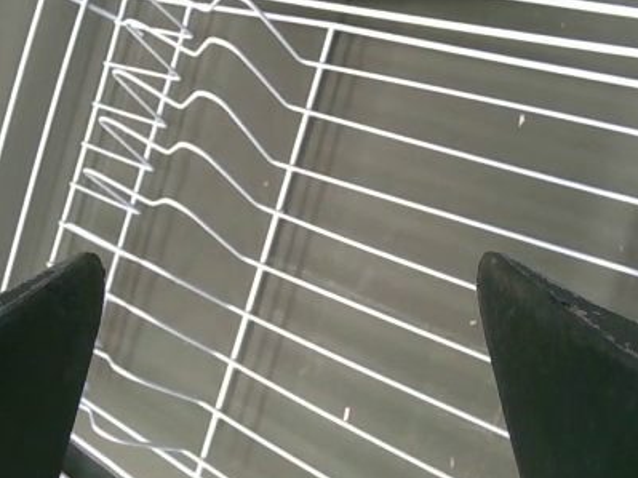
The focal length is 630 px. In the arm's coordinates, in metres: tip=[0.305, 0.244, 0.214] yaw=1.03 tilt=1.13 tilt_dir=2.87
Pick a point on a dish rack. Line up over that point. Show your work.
Dish rack: pixel (290, 171)
Going straight down, the gripper lands at: (484, 284)
Error right in the picture ≈ -0.112 m
Error up in the picture ≈ 0.068 m
Picture right, in the arm's axes = (cos(yaw), sin(yaw)) = (cos(1.03), sin(1.03)) = (0.515, 0.857)
Picture up, in the arm's axes = (-sin(yaw), cos(yaw)) = (-0.857, 0.515)
Move = error right · picture right + error up · picture up = -0.112 · (0.515, 0.857) + 0.068 · (-0.857, 0.515) = (-0.116, -0.061) m
Target = tip + move = (0.305, 0.244) + (-0.116, -0.061) = (0.189, 0.183) m
Length of the move = √((-0.116)² + (-0.061)²) = 0.131 m
Lined up to begin with (within 0.02 m)? 0.131 ≥ 0.02, so no
